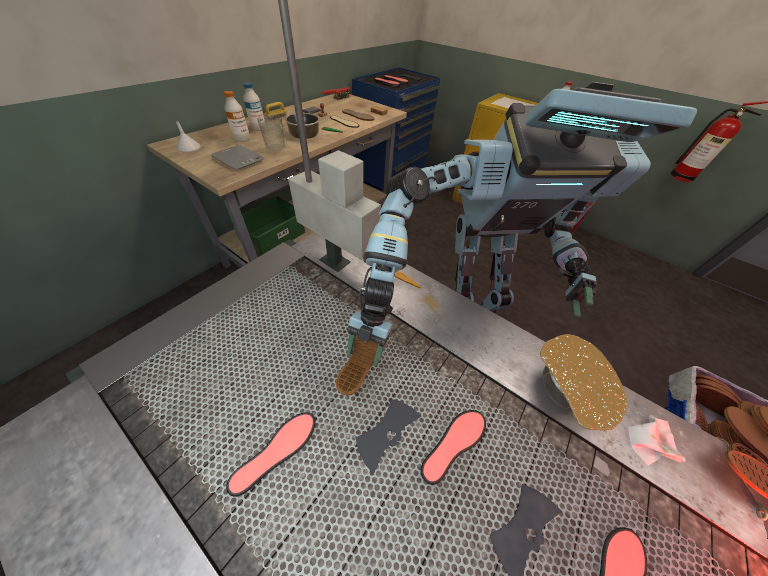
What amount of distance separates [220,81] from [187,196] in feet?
2.25

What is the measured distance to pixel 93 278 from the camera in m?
1.59

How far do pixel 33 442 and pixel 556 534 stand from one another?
4.248 ft

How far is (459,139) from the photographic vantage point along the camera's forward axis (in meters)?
3.03

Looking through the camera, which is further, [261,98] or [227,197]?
[261,98]

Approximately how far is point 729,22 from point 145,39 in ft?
10.56

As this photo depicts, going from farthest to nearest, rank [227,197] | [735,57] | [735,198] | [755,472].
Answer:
[735,198] → [735,57] → [227,197] → [755,472]

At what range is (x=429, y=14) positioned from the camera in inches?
100.52

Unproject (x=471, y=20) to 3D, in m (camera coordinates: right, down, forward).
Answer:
(0.749, -2.289, 2.397)

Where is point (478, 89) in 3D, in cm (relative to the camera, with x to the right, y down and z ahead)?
(89.6, -188.2, 265.6)

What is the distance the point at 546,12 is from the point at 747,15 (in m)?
1.12

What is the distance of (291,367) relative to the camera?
87.9cm

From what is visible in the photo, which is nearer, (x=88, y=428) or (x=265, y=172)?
(x=88, y=428)

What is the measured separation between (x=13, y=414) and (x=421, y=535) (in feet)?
6.89

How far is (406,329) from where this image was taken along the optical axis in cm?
100.1

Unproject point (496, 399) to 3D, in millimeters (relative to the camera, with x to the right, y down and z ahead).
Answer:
(344, 341, 856)

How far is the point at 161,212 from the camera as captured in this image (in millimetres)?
1696

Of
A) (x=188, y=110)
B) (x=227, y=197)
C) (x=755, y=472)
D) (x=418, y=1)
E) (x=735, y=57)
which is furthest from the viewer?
(x=418, y=1)

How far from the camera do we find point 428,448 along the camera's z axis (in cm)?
75.6

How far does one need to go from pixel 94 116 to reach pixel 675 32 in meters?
3.37

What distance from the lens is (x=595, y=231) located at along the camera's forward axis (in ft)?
8.99

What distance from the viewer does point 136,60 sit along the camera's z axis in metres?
1.31

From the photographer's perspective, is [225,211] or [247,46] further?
[225,211]
